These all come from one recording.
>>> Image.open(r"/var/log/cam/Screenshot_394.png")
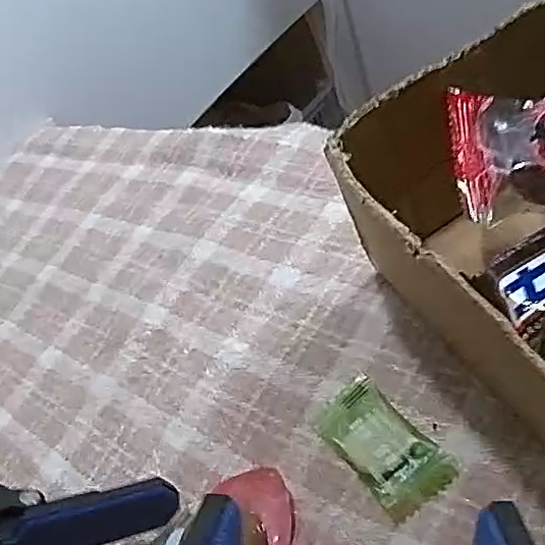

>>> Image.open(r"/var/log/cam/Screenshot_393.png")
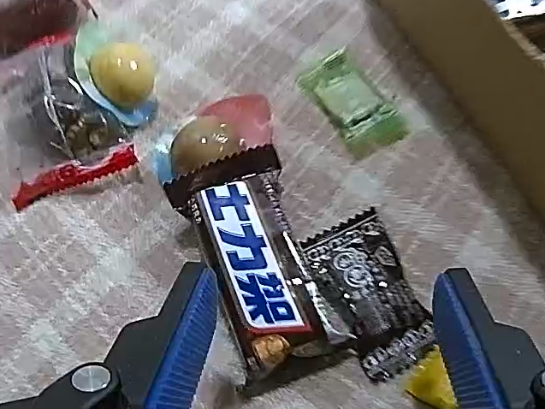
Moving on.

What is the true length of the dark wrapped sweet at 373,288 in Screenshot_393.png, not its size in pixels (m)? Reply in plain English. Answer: Approximately 0.052 m.
